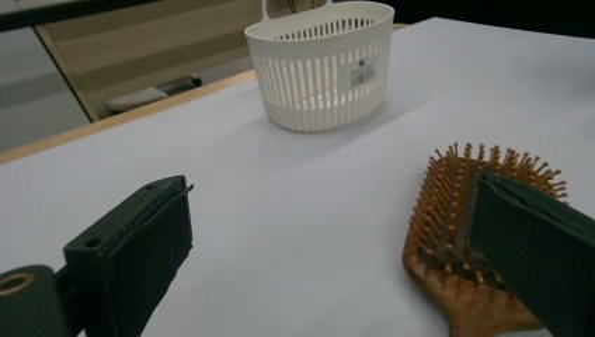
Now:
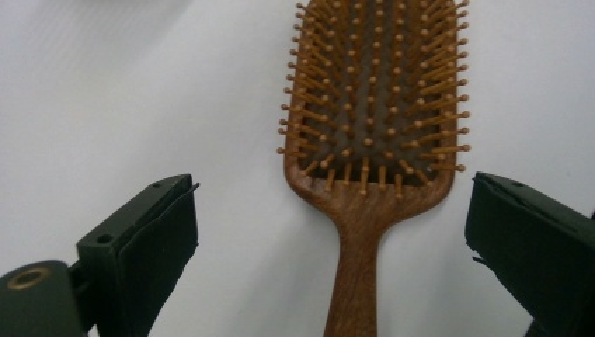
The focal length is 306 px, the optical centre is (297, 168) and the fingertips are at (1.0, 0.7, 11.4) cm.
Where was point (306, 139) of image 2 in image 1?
[428, 235]
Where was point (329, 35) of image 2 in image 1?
[456, 178]
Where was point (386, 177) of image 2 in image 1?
[499, 284]
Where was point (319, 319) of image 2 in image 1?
out of view
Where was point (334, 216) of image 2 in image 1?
[446, 303]
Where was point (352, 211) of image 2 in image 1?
[465, 301]
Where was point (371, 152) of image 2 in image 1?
[484, 264]
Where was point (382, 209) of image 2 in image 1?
[495, 309]
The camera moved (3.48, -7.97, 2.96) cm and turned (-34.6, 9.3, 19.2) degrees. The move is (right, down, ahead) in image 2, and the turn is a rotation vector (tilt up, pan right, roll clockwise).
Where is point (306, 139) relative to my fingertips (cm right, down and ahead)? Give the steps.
Same point in image 1: (428, 235)
Lens distortion: small
Without the rotation = (428, 235) rotated by (34.6, -9.3, -19.2) degrees = (364, 5)
Shift in y = 5 − 139 = -134 px
Pixels from centre = 5 − 168 = -163 px
Depth = (focal length × move down − pixels from centre × move ahead) ÷ shift = (306 × (-7.97) − (-163) × 2.96) ÷ (-134) = (-2438.82 − (-482.48)) ÷ (-134) = -1956.34 ÷ (-134) = 14.6 cm
Right of the camera = (x − centre x) × depth ÷ focal length = (306 − 297) × 14.6 ÷ 306 = 0.4 cm
Down from the camera = (y − centre y) × depth ÷ focal length = (139 − 168) × 14.6 ÷ 306 = -1.4 cm
Offset = (right, down, depth) − fingertips = (0.4, -1.4, 14.6) − (1.0, 0.7, 11.4) = (-0.6, -2.1, 3.2) cm
Would the fingertips close on that exact spot? no
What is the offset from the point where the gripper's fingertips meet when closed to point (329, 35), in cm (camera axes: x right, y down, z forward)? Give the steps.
Same point in image 1: (456, 178)
Lens distortion: small
Without the rotation = (456, 178) rotated by (34.6, -9.3, -19.2) degrees = (385, -77)
Shift in y = -77 − 35 = -112 px
Pixels from centre = -77 − 168 = -245 px
Depth = (focal length × move down − pixels from centre × move ahead) ÷ shift = (306 × (-7.97) − (-245) × 2.96) ÷ (-112) = (-2438.82 − (-725.2)) ÷ (-112) = -1713.62 ÷ (-112) = 15.3 cm
Right of the camera = (x − centre x) × depth ÷ focal length = (329 − 297) × 15.3 ÷ 306 = 1.6 cm
Down from the camera = (y − centre y) × depth ÷ focal length = (35 − 168) × 15.3 ÷ 306 = -6.7 cm
Offset = (right, down, depth) − fingertips = (1.6, -6.7, 15.3) − (1.0, 0.7, 11.4) = (0.6, -7.4, 3.9) cm
Would the fingertips close on that exact spot? no
